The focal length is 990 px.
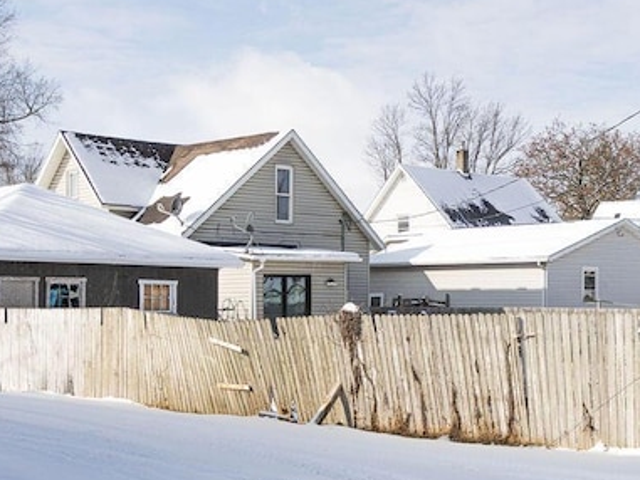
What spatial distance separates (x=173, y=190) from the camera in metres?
31.5

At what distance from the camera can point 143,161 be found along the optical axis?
1333 inches

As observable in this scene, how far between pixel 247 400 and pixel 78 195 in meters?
20.0

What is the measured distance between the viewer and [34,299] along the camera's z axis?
21.0 metres

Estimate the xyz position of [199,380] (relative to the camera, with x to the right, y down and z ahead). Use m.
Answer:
(-1.87, 2.17, 15.44)

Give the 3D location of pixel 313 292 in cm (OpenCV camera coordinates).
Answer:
(-19, 157, 2935)

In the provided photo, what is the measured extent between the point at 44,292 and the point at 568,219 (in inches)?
2003

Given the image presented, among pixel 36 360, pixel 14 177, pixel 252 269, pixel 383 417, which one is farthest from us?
pixel 14 177

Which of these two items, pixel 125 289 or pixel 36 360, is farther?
pixel 125 289

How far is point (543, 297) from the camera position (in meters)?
30.1

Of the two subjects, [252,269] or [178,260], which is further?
[252,269]

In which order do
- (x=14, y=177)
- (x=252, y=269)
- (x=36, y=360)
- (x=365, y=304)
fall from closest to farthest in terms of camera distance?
(x=36, y=360), (x=252, y=269), (x=365, y=304), (x=14, y=177)

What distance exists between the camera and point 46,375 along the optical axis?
1847cm

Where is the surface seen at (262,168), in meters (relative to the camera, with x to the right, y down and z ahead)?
(-1.72, -2.16, 30.42)

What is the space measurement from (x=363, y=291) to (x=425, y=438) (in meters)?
20.0

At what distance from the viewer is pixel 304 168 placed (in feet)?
103

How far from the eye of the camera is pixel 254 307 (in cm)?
2752

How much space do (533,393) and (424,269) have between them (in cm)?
2192

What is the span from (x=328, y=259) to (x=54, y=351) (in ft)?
38.8

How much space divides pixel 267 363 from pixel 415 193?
1350 inches

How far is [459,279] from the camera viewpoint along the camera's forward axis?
108 ft

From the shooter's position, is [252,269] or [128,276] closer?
[128,276]

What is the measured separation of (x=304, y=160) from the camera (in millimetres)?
31372
